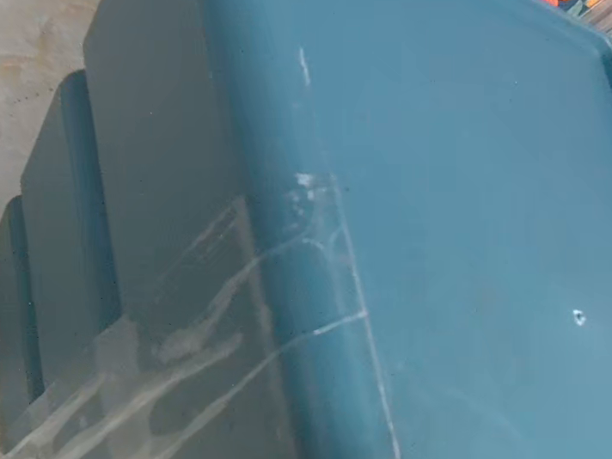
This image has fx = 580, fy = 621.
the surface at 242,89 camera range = 11.1cm
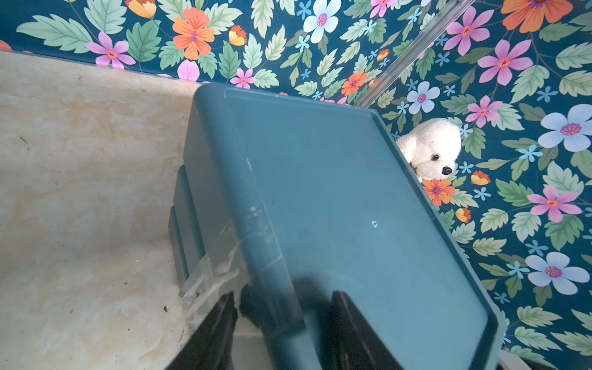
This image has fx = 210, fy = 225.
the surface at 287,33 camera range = 44.4cm
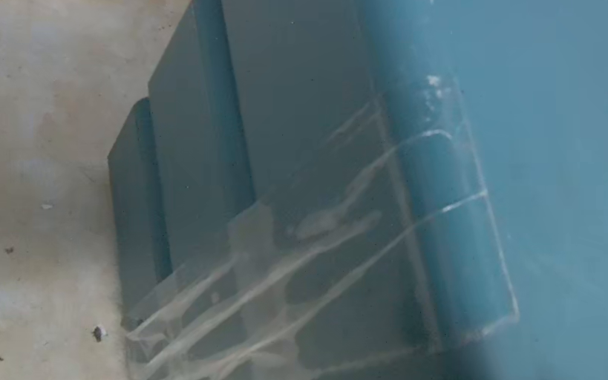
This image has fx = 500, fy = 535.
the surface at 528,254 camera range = 10.2cm
